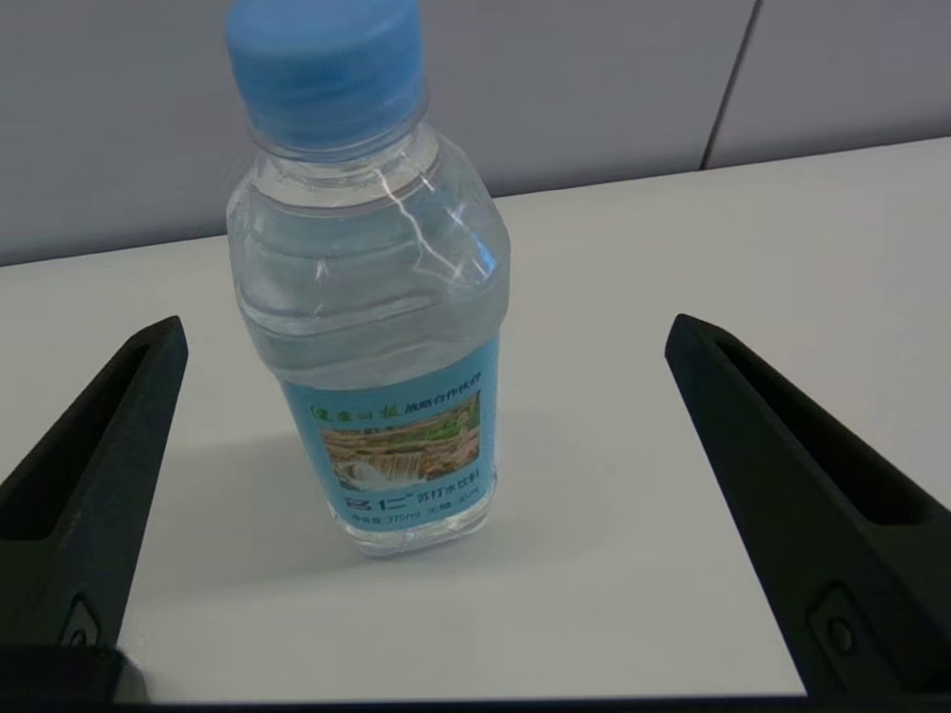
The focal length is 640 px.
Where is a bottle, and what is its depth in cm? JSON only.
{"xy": [366, 229], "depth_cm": 11.6}
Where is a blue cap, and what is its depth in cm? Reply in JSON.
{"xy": [326, 52], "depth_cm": 9.4}
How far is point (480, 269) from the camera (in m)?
0.13
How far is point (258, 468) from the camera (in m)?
0.25
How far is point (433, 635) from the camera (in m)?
0.21
